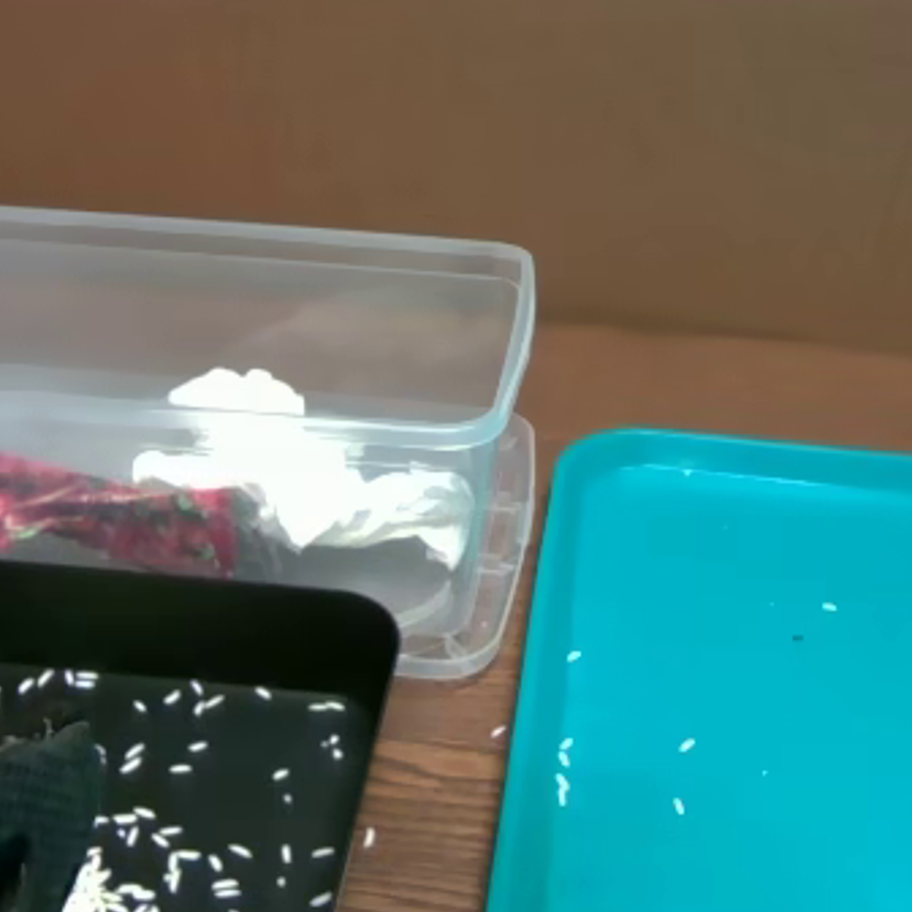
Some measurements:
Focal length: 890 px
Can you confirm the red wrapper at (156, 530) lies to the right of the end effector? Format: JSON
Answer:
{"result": false}
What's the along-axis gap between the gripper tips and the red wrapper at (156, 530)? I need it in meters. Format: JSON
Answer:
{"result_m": 0.204}
